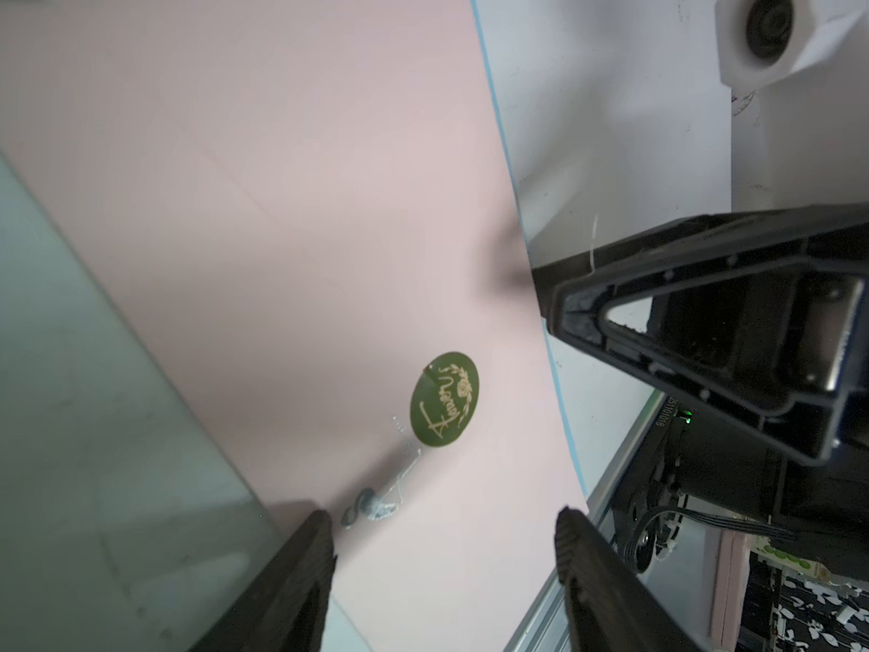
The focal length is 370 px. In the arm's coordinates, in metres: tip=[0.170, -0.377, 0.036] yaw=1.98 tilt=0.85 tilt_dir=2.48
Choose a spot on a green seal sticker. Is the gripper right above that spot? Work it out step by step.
Green seal sticker: at (445, 399)
Going straight down, the gripper lands at: (397, 489)
Gap right in the image ≈ 0.019 m
Gap up in the image ≈ 0.022 m
Image right, in the arm's axes = (cos(yaw), sin(yaw)) = (cos(1.98), sin(1.98)) = (-0.398, 0.917)
Image up, in the arm's axes = (-sin(yaw), cos(yaw)) = (-0.917, -0.398)
Move = gap right × image right + gap up × image up = 0.019 × (-0.398, 0.917) + 0.022 × (-0.917, -0.398) = (-0.028, 0.009) m
Target = tip + move = (0.170, -0.377) + (-0.028, 0.009) = (0.142, -0.368) m
Length of the move = √((-0.028)² + 0.009²) = 0.029 m
Lined up (within 0.02 m)? 0.029 ≥ 0.02, so no
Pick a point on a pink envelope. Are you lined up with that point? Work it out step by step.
Pink envelope: at (277, 226)
Going straight down, the gripper lands at: (397, 489)
Gap right in the image ≈ -0.033 m
Gap up in the image ≈ 0.071 m
Image right, in the arm's axes = (cos(yaw), sin(yaw)) = (cos(1.98), sin(1.98)) = (-0.398, 0.917)
Image up, in the arm's axes = (-sin(yaw), cos(yaw)) = (-0.917, -0.398)
Move = gap right × image right + gap up × image up = -0.033 × (-0.398, 0.917) + 0.071 × (-0.917, -0.398) = (-0.052, -0.059) m
Target = tip + move = (0.170, -0.377) + (-0.052, -0.059) = (0.118, -0.436) m
Length of the move = √((-0.052)² + (-0.059)²) = 0.079 m
Lined up (within 0.02 m)? 0.079 ≥ 0.02, so no
